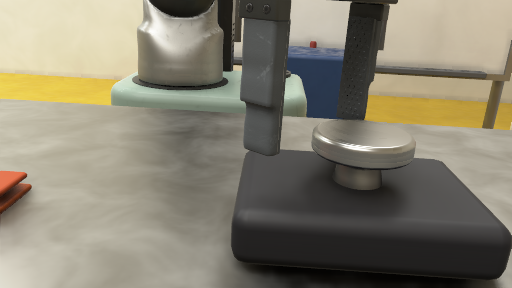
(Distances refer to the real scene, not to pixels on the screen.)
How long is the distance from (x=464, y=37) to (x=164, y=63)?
6.161 ft

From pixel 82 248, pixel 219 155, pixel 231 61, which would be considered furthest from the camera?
pixel 231 61

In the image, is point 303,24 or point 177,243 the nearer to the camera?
point 177,243

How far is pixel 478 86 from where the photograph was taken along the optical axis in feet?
14.269

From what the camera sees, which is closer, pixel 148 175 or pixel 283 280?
pixel 283 280

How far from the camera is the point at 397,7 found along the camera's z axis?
208.8 cm

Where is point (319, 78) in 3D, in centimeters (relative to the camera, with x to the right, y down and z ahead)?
(27.5, -28.4, 189.5)

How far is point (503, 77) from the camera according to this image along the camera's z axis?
215.7 cm

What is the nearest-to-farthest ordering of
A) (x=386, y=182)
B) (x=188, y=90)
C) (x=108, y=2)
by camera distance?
1. (x=386, y=182)
2. (x=188, y=90)
3. (x=108, y=2)

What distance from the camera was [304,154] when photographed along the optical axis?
33.7 cm

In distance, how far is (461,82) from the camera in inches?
171.02

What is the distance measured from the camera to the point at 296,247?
0.809 ft

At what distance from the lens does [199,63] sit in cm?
69.9

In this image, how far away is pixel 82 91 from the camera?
12.893ft

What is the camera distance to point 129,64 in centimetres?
443.8

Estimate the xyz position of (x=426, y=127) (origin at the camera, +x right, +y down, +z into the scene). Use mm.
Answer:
(218, -21, 560)

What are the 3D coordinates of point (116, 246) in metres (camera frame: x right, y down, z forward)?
(-0.086, 0.063, 0.269)

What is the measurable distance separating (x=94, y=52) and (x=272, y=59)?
15.046ft

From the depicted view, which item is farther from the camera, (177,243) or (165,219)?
(165,219)

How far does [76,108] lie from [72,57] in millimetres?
4293

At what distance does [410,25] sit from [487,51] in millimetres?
403

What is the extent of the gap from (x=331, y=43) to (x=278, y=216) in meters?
2.017

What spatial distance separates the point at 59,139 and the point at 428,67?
2.058 meters
